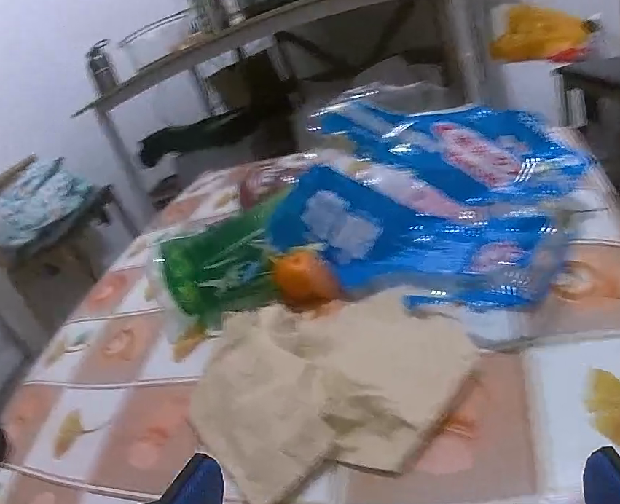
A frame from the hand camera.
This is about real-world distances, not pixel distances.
Judging from the image, how far is the spot at pixel x=250, y=192 from the spot at pixel x=216, y=463?
=> Between the spot at pixel x=250, y=192 and the spot at pixel x=216, y=463, the distance is 36.0 centimetres.
Could you estimate how far the spot at pixel x=76, y=343 is from the camera?
=> Relative to the camera, the spot at pixel x=76, y=343 sits at a depth of 44.4 centimetres.
Can you estimate how far the spot at pixel x=275, y=248 is from the spot at pixel x=76, y=343?
=> The straight-line distance between the spot at pixel x=76, y=343 and the spot at pixel x=275, y=248 is 27.1 centimetres.
I'd like the distance from the camera to the spot at pixel x=216, y=463.
=> The depth of the spot at pixel x=216, y=463 is 10.2 centimetres.
What distance is there between the spot at pixel x=435, y=503 and the spot at pixel x=369, y=141?
=> Taking depth into account, the spot at pixel x=435, y=503 and the spot at pixel x=369, y=141 are 24.6 centimetres apart.
Depth order question: does the spot at pixel x=369, y=141 come after the spot at pixel x=435, y=503 going away from the camera?
=> yes
